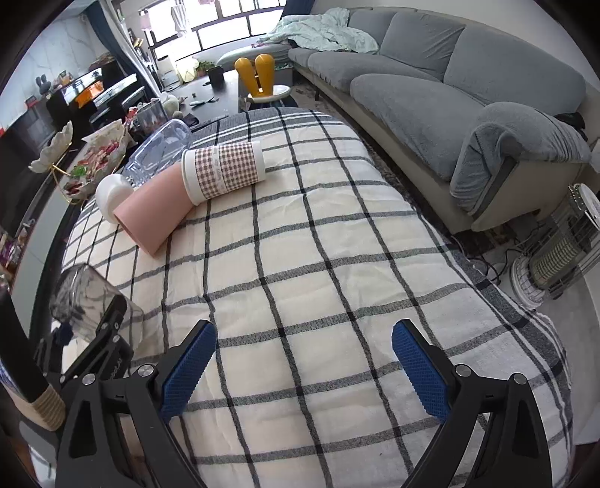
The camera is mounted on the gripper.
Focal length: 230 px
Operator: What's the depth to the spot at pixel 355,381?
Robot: Its depth is about 0.152 m.
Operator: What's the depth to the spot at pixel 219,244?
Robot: Its depth is about 0.233 m.
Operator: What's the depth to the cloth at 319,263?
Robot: Its depth is about 0.209 m.
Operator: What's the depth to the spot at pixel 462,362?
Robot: Its depth is about 0.136 m.
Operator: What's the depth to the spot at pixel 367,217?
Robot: Its depth is about 0.230 m.
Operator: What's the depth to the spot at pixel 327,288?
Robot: Its depth is about 0.197 m.
